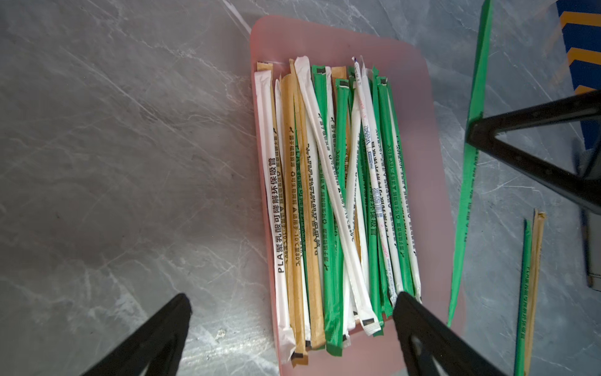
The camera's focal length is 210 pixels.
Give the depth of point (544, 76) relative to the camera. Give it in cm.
41.7 cm.
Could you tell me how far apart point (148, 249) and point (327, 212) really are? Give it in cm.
14.2 cm.
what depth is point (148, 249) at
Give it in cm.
15.1 cm.
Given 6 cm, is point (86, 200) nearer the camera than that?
No.
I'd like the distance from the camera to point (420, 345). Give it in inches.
3.4 in.
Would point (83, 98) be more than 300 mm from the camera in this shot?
No.
